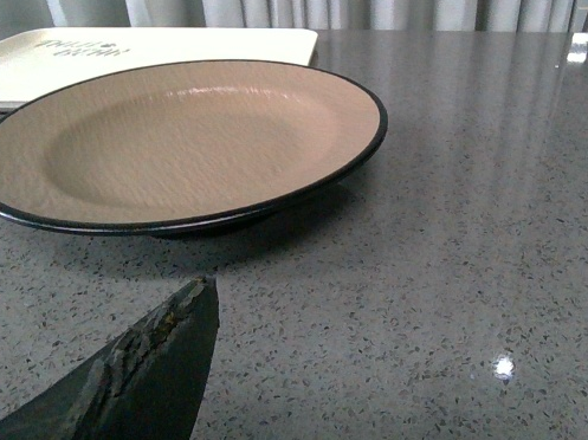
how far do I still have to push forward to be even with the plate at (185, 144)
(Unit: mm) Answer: 204
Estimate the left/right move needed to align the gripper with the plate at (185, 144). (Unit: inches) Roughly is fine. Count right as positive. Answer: -5
